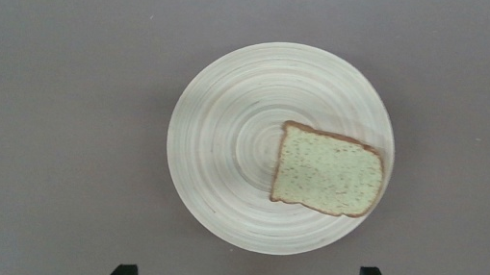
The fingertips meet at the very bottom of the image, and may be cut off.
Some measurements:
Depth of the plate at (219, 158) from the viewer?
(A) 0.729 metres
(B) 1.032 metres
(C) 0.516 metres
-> C
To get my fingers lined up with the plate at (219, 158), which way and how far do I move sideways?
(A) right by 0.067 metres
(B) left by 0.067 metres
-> B
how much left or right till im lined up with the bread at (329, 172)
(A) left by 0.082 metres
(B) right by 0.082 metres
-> B
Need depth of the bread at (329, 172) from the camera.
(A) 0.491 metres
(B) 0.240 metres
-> A
